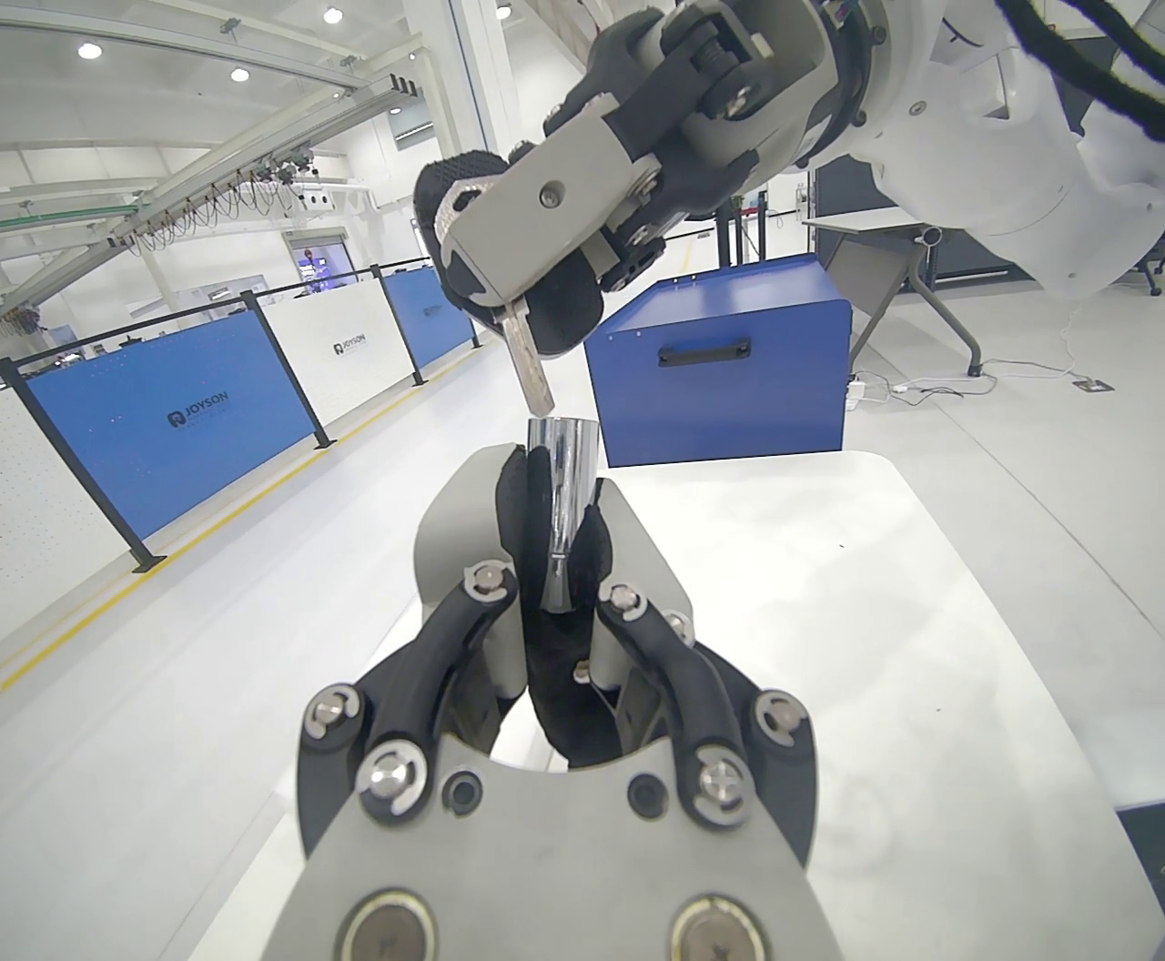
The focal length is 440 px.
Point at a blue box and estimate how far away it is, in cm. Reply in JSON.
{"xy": [718, 365], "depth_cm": 69.1}
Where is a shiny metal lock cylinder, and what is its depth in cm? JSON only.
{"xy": [562, 473], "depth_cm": 11.3}
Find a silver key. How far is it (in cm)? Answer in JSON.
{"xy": [528, 365], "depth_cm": 11.8}
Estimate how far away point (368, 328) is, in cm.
396.2
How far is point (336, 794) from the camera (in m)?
0.061
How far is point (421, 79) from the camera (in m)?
4.459
